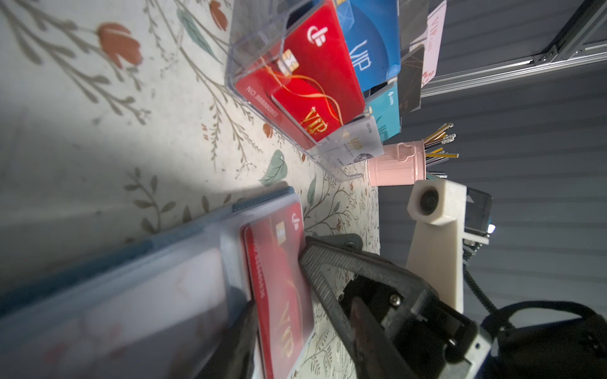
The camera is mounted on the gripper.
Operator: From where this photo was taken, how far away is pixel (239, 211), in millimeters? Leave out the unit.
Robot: 99
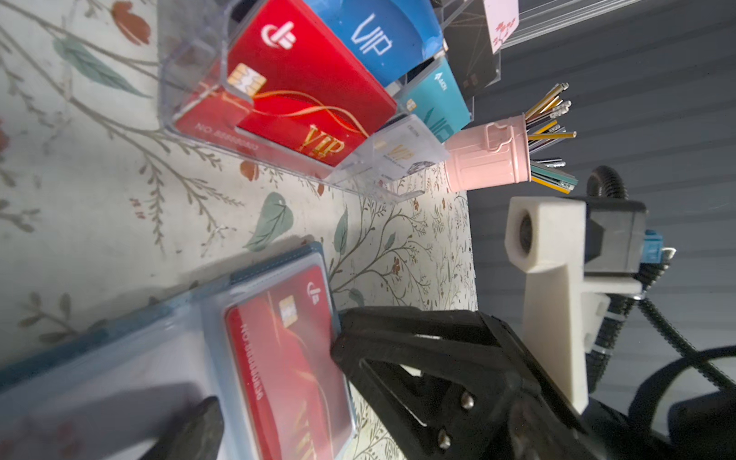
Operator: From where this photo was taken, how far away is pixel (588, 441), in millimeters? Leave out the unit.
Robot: 122
